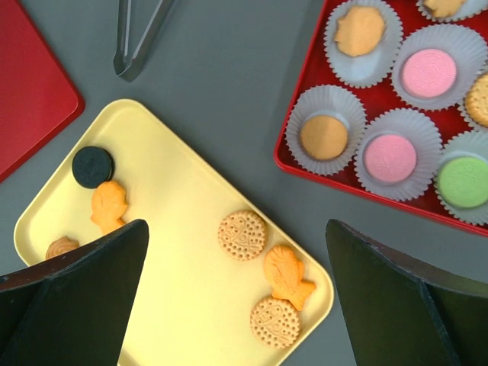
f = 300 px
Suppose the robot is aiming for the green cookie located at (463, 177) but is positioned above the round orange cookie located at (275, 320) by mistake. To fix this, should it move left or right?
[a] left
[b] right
b
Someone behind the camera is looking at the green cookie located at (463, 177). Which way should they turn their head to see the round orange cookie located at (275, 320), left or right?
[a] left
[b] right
a
